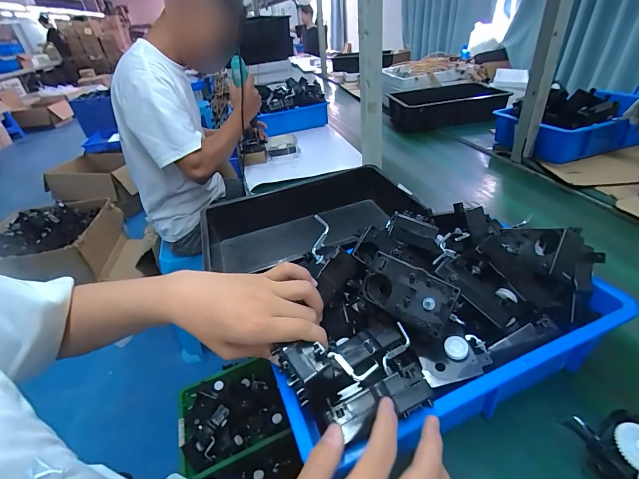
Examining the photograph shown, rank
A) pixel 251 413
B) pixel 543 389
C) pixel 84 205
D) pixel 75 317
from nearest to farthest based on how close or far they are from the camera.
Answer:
pixel 75 317
pixel 543 389
pixel 251 413
pixel 84 205

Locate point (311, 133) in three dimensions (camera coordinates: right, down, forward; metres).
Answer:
(-0.032, -0.459, 1.413)

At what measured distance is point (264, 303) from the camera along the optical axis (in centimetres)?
32.0

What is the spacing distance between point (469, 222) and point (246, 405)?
2.630 feet

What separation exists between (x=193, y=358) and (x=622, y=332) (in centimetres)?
138.2

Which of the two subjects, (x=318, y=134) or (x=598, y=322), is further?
(x=318, y=134)

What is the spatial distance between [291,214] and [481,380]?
56.0 centimetres

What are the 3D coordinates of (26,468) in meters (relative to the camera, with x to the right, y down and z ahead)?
(-0.178, 0.139, 0.198)

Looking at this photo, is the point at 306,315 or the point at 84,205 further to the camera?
the point at 84,205

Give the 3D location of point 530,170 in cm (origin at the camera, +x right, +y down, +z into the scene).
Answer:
(59.3, -19.5, 91.9)

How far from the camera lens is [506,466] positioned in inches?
13.68

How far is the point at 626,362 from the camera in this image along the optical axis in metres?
0.424

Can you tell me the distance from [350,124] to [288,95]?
0.301 m

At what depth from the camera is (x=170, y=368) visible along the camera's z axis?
1.405m

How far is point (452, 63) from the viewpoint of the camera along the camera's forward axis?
1.576m

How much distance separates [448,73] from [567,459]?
1.610m

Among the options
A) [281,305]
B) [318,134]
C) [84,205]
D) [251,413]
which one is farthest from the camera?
[84,205]

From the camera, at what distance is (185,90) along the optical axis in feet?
3.292

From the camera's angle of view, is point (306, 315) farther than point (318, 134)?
No

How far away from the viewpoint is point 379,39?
664 millimetres

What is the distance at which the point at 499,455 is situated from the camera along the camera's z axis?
356 millimetres

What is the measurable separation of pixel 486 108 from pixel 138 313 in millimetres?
1406

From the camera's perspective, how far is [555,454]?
353 mm
